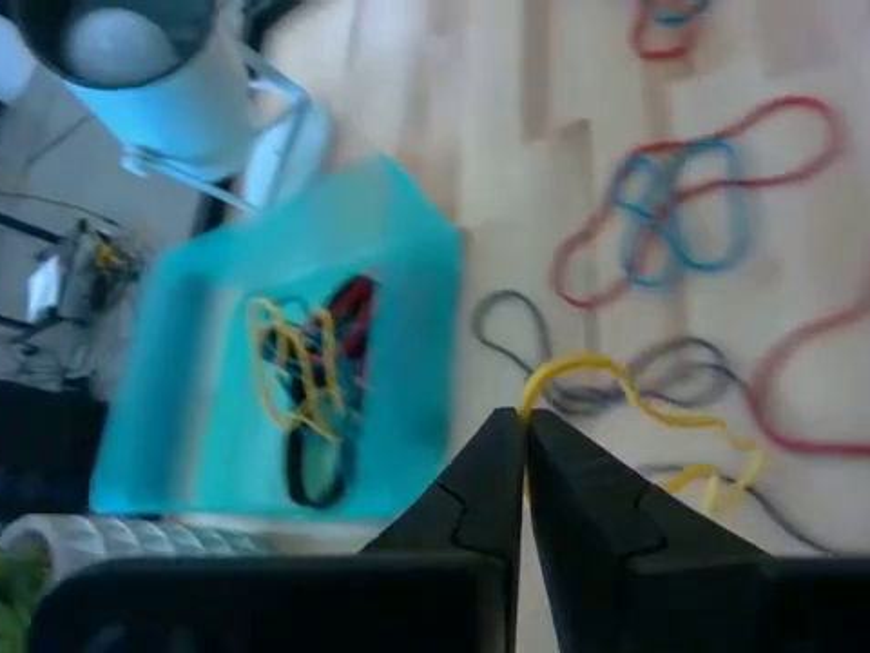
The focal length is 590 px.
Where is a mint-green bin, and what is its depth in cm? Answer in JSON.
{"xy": [194, 441], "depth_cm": 45.0}
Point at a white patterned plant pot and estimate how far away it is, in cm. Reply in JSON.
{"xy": [80, 541], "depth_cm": 27.3}
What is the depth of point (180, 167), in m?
0.420
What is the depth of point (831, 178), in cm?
23.6
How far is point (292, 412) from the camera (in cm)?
36.1
